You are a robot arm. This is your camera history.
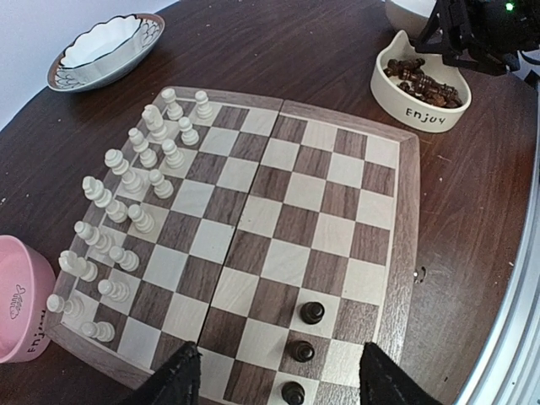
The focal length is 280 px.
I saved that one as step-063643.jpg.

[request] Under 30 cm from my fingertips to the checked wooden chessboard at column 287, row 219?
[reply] yes
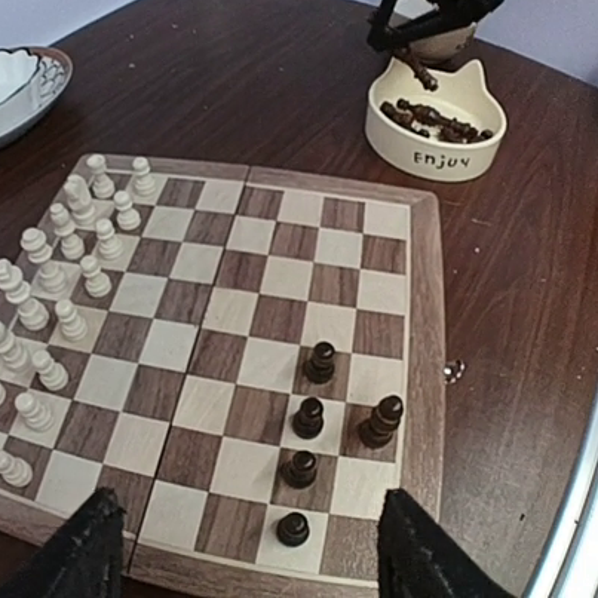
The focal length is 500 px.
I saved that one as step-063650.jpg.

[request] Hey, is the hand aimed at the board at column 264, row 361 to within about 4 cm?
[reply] no
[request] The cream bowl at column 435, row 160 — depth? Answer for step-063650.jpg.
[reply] 38.3 cm
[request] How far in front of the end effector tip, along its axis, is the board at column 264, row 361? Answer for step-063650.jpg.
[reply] 16.1 cm
